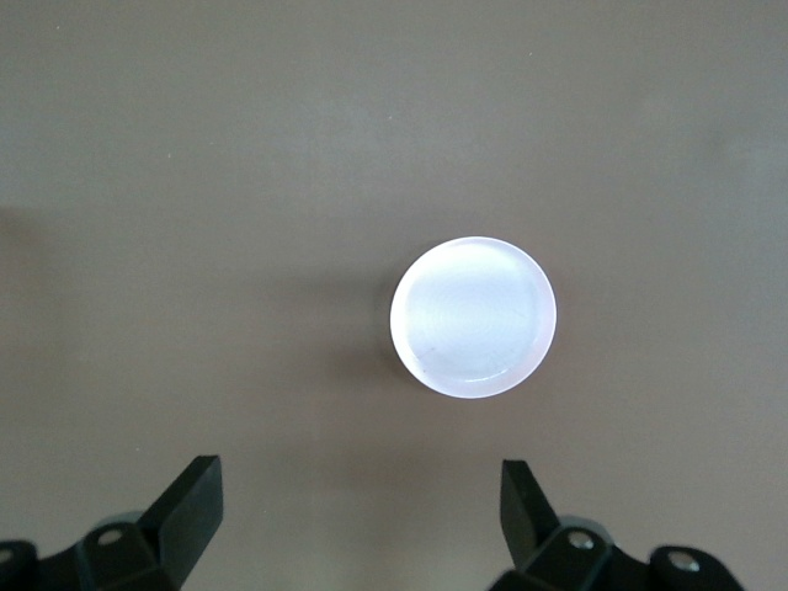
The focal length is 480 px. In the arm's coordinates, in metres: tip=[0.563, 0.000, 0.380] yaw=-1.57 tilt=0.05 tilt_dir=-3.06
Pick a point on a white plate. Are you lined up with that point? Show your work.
White plate: pixel (474, 302)
Where the gripper would land: (382, 294)
Gap right in the picture ~ 0.104 m
Gap up in the picture ~ -0.010 m
Picture right, in the arm's axes = (cos(yaw), sin(yaw)) = (cos(-1.57), sin(-1.57)) = (0.001, -1.000)
Picture up, in the arm's axes = (-sin(yaw), cos(yaw)) = (1.000, 0.001)
Move = gap right * picture right + gap up * picture up = 0.104 * (0.001, -1.000) + (-0.010) * (1.000, 0.001) = (-0.010, -0.104) m
Target = tip + move = (0.563, 0.000) + (-0.010, -0.104) = (0.553, -0.104) m
Length of the move = sqrt((-0.010)**2 + (-0.104)**2) = 0.104 m
Lined up (within 0.02 m)? 0.104 >= 0.02, so no
